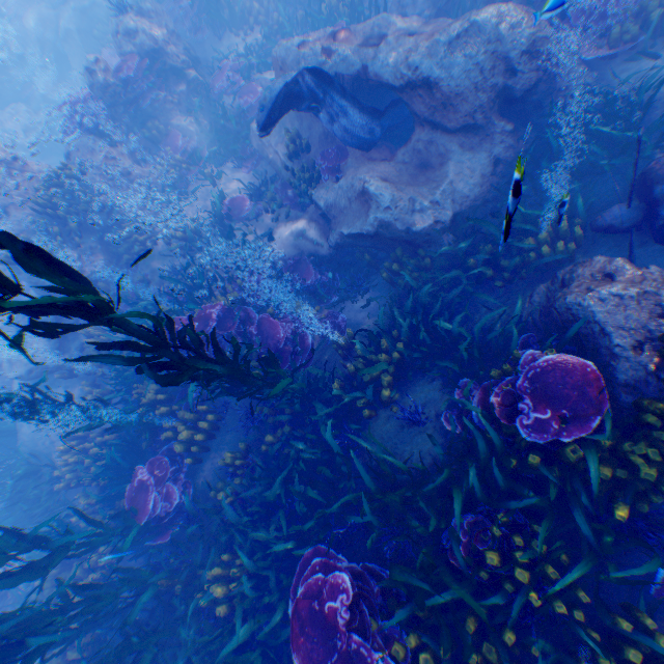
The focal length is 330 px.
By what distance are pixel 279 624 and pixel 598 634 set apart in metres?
4.15

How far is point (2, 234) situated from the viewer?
92.7 inches

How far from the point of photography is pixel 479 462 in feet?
14.2

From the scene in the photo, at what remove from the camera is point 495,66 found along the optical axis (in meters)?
5.75

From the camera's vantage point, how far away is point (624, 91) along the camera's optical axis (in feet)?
20.3

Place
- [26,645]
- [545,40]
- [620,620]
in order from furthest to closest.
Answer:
1. [545,40]
2. [26,645]
3. [620,620]

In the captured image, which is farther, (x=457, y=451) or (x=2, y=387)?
(x=2, y=387)

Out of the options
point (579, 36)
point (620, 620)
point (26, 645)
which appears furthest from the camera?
point (579, 36)

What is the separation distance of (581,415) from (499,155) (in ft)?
17.6

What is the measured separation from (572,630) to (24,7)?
2966 centimetres

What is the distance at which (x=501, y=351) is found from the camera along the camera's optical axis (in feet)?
18.2

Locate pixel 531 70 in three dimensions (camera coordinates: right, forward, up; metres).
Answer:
(3.54, 5.88, 4.64)

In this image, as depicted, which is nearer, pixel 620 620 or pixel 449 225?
pixel 620 620

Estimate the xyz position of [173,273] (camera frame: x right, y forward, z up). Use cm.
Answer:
(-449, 943, 166)

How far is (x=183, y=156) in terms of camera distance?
1002 cm

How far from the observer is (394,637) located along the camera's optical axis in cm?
396

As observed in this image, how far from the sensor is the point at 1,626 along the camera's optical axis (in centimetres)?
405

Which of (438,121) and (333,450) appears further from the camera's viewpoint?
(438,121)

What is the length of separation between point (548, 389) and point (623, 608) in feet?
7.77

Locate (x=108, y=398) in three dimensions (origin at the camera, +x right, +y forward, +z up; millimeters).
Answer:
(-5924, 8797, -1773)

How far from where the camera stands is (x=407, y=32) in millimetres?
6797

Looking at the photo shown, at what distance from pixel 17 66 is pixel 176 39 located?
13.0 m

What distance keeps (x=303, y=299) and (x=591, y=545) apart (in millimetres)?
6853
